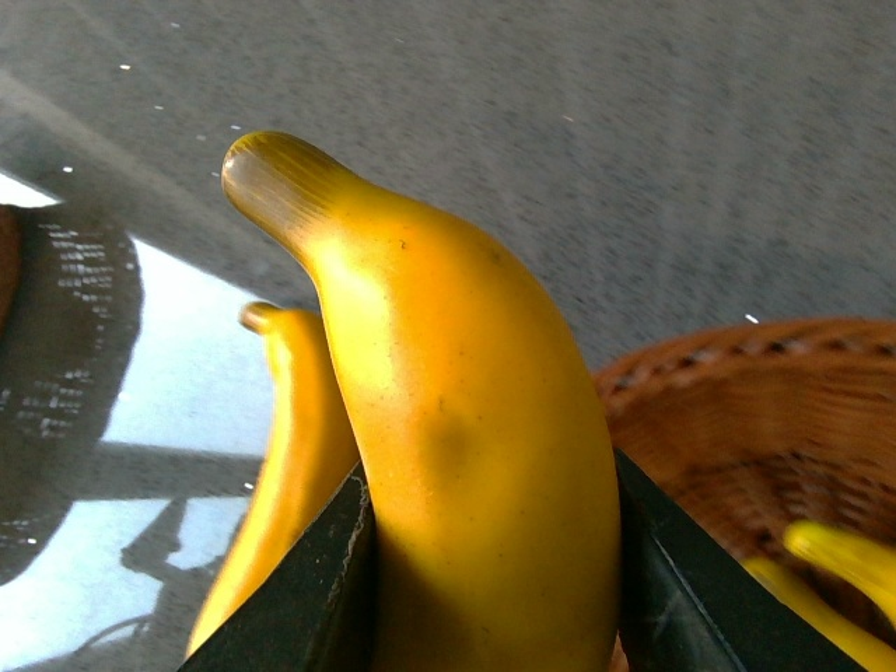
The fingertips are 15 centimetres off the countertop.
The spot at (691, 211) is 0 centimetres above the countertop.
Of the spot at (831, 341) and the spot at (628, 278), the spot at (628, 278) is lower.
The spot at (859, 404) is 5 centimetres above the countertop.
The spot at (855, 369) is 7 centimetres above the countertop.
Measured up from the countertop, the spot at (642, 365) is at 7 centimetres.
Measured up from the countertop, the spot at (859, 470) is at 2 centimetres.
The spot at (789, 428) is 4 centimetres above the countertop.
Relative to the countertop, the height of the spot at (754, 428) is 4 centimetres.
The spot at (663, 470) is 3 centimetres above the countertop.
